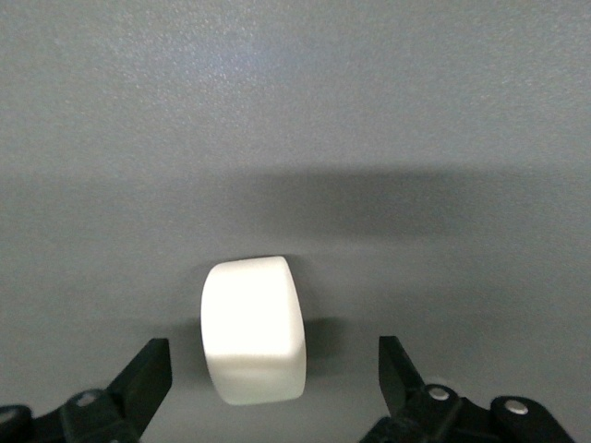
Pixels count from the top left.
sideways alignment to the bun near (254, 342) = 6 mm to the left
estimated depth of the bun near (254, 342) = 134 mm
